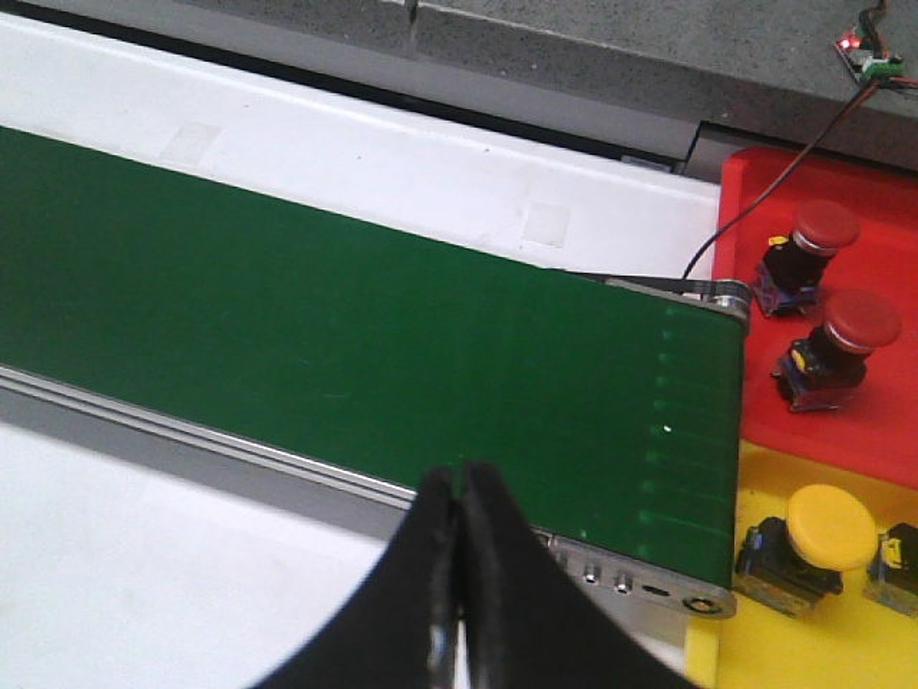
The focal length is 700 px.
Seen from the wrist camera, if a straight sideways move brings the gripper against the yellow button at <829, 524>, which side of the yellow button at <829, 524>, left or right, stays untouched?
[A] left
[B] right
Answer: [B] right
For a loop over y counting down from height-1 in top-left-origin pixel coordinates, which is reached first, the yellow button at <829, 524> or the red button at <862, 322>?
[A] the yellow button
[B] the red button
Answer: [A] the yellow button
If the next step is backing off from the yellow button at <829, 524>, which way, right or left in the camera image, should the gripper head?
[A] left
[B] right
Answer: [A] left
